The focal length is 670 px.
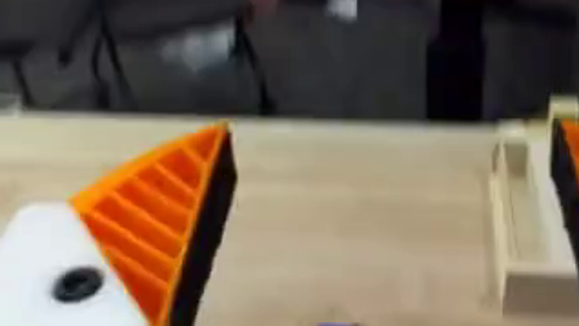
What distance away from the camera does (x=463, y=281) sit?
570 millimetres

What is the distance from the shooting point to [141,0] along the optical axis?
2.299 metres

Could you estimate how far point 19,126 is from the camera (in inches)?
32.98

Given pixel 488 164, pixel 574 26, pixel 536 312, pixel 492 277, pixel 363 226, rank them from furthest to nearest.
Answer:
pixel 574 26 > pixel 488 164 > pixel 363 226 > pixel 492 277 > pixel 536 312

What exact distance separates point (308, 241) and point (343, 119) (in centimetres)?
181.0

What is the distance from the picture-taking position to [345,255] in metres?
0.609

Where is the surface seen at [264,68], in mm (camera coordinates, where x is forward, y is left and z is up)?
(2780, 98, 395)

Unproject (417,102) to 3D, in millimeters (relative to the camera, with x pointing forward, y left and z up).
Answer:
(2453, -481, 224)

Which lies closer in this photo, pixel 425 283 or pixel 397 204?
pixel 425 283

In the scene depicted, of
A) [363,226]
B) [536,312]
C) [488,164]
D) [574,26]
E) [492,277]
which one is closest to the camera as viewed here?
[536,312]

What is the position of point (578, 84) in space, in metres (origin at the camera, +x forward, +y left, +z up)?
(2.451, -1.117, 0.299)

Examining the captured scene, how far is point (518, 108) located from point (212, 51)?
1.336 meters

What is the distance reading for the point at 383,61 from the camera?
2.747m

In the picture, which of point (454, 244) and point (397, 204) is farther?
point (397, 204)

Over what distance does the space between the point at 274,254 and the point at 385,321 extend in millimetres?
126

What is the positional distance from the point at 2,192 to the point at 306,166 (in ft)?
1.021

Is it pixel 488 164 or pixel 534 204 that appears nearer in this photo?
pixel 534 204

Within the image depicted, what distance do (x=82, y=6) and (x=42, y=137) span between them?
1.347 m

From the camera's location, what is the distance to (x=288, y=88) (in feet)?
8.603

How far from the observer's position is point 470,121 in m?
1.784

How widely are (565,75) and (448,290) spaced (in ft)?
7.272

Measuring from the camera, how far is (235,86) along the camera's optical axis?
2.666m

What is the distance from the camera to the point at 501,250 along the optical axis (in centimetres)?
57.1
